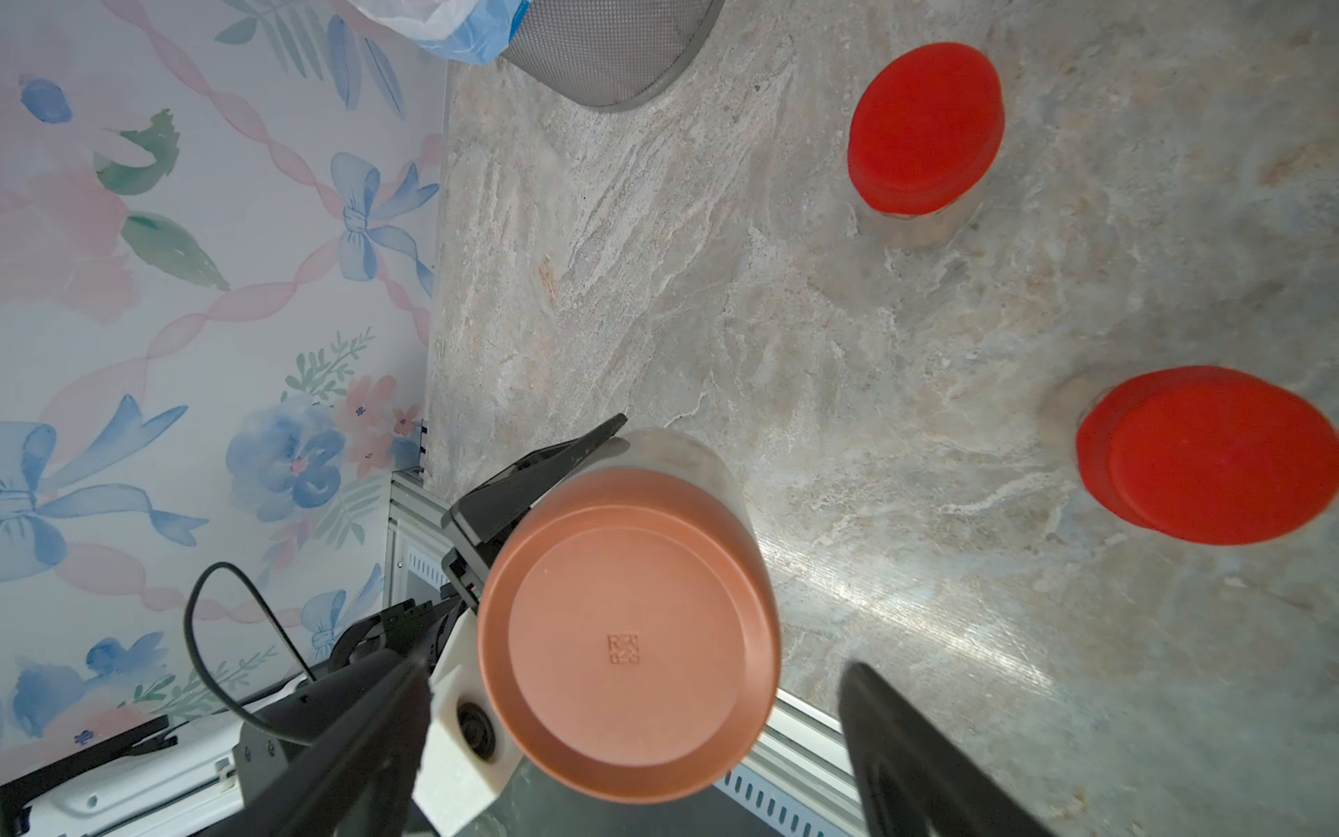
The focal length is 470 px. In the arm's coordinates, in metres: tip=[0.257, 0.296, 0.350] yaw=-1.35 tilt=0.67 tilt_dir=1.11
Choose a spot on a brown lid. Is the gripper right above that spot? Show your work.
Brown lid: pixel (630, 640)
Going straight down, the gripper lands at: (695, 632)
Gap right in the image ≈ -0.016 m
Gap up in the image ≈ -0.004 m
Image right, in the arm's axes = (cos(yaw), sin(yaw)) = (cos(-1.35), sin(-1.35)) = (0.219, -0.976)
Image up, in the arm's axes = (-sin(yaw), cos(yaw)) = (0.976, 0.219)
Move = gap right × image right + gap up × image up = -0.016 × (0.219, -0.976) + (-0.004) × (0.976, 0.219) = (-0.007, 0.015) m
Goal = tip + move = (0.257, 0.296) + (-0.007, 0.015) = (0.250, 0.311) m
Length of the move = √((-0.007)² + 0.015²) = 0.017 m
Lined up (within 0.02 m)? 0.017 < 0.02, so yes
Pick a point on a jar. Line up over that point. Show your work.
Jar: pixel (927, 123)
Going straight down, the gripper lands at: (695, 632)
Gap right in the image ≈ 0.042 m
Gap up in the image ≈ 0.181 m
Image right, in the arm's axes = (cos(yaw), sin(yaw)) = (cos(-1.35), sin(-1.35)) = (0.219, -0.976)
Image up, in the arm's axes = (-sin(yaw), cos(yaw)) = (0.976, 0.219)
Move = gap right × image right + gap up × image up = 0.042 × (0.219, -0.976) + 0.181 × (0.976, 0.219) = (0.186, -0.001) m
Goal = tip + move = (0.257, 0.296) + (0.186, -0.001) = (0.443, 0.295) m
Length of the move = √(0.186² + (-0.001)²) = 0.186 m
Already lined up (within 0.02 m)? 0.186 ≥ 0.02, so no
